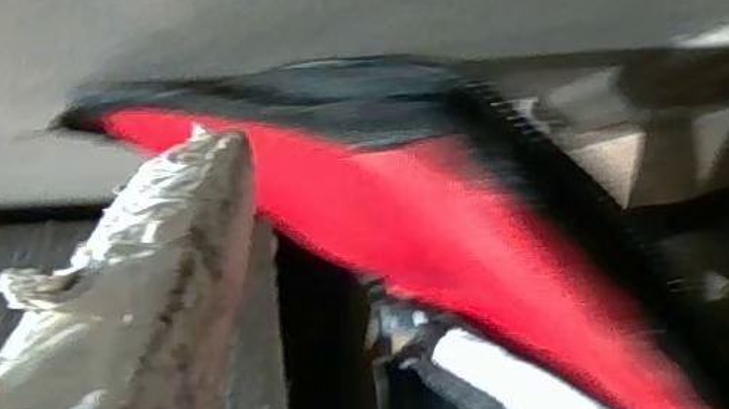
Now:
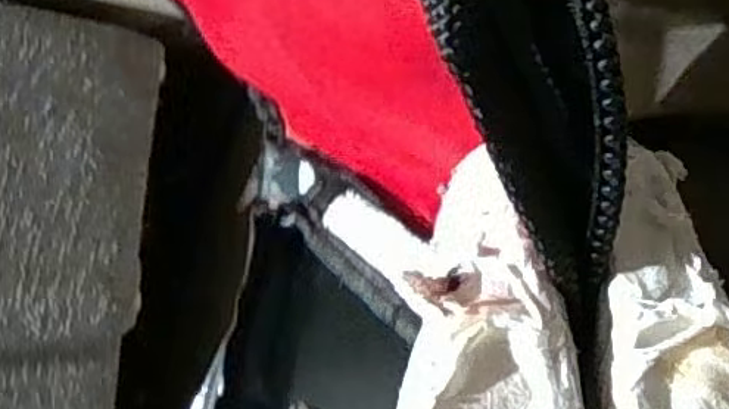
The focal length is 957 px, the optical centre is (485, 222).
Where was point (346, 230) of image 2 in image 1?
[456, 365]
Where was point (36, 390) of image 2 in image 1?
out of view
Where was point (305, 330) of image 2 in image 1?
out of view
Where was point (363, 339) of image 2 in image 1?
out of view
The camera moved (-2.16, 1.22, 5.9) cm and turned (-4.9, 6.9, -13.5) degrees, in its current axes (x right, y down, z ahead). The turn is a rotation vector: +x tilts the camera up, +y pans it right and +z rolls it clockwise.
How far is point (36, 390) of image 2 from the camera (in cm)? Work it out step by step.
Match in image 1: out of view, so can't triangulate
Estimated depth ≈ 70.8 cm
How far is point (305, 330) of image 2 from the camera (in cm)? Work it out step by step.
Match in image 1: out of view, so can't triangulate
Estimated depth ≈ 34.8 cm
